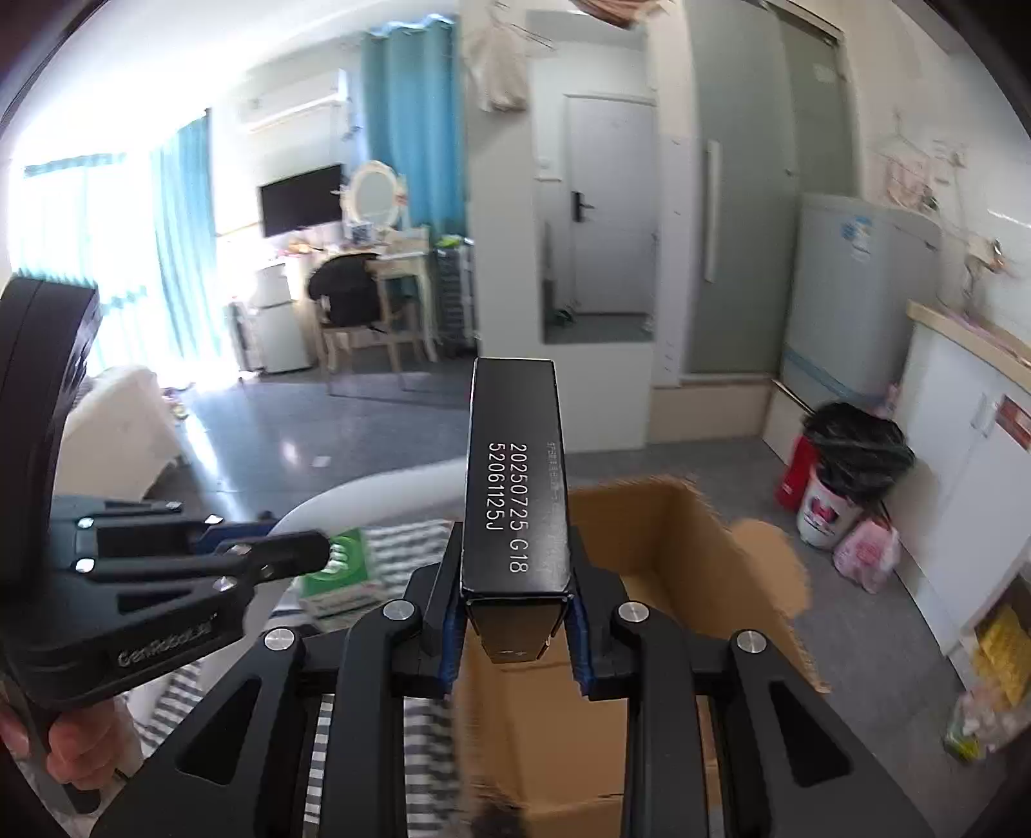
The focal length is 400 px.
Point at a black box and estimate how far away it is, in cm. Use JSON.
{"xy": [517, 522], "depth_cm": 8.9}
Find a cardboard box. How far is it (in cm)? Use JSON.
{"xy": [542, 755], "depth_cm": 27.1}
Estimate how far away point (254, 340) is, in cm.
232.0
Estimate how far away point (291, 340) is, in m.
2.354
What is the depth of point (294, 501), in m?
1.302
